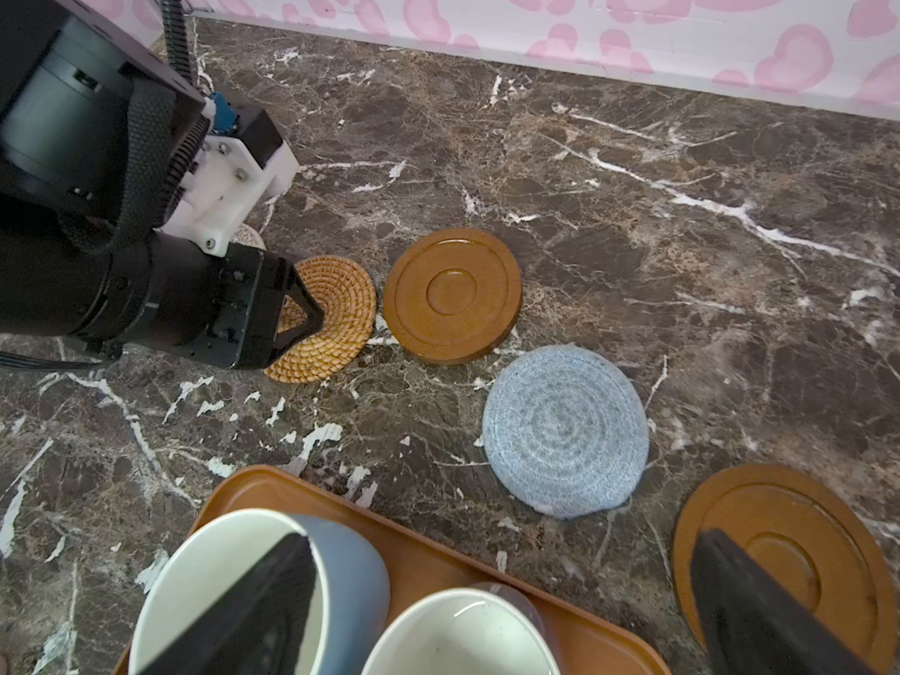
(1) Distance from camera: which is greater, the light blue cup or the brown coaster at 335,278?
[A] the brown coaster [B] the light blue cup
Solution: [A]
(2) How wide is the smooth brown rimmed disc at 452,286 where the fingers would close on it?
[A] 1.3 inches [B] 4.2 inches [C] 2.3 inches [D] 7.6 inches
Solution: [B]
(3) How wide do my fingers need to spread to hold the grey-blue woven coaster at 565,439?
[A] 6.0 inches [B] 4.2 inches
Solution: [B]
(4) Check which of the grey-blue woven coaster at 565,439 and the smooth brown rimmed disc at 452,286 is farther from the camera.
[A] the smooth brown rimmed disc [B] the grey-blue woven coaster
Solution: [A]
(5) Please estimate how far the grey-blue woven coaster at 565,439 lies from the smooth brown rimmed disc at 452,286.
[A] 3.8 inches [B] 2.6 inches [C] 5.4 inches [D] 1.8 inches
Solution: [C]
